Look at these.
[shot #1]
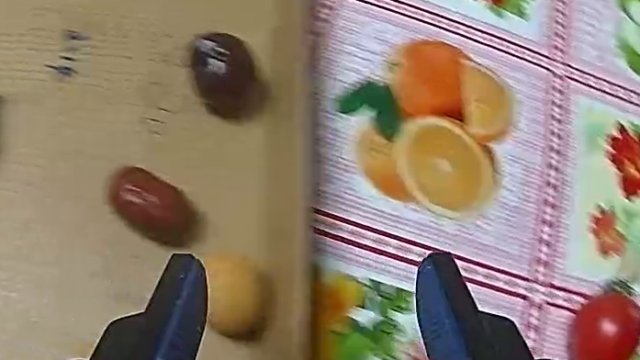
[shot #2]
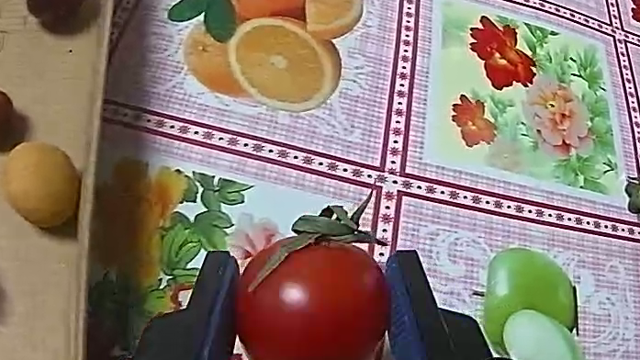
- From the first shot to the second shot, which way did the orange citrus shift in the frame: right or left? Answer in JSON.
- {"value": "left"}
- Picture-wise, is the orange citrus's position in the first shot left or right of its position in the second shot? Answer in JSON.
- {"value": "right"}
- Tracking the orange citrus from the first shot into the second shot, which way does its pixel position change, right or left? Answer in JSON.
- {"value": "left"}
